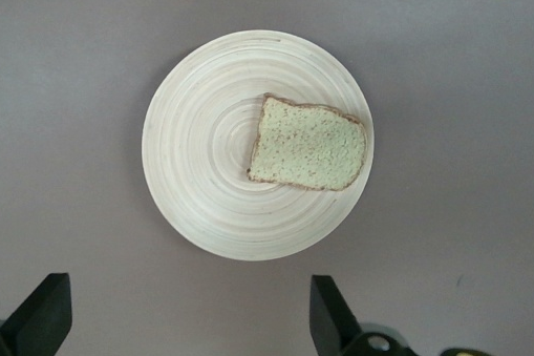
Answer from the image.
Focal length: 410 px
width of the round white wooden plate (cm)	30.2
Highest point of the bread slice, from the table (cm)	5.1
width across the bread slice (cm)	14.0
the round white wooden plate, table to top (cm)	3.8
